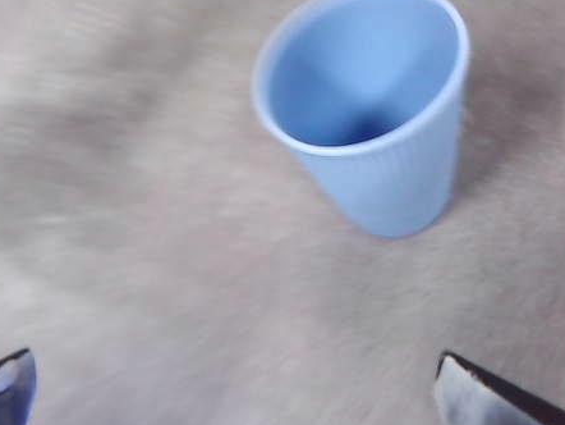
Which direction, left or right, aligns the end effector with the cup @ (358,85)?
right
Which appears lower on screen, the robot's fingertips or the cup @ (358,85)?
the robot's fingertips
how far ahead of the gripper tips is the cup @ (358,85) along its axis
0.174m
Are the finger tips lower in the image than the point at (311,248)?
yes
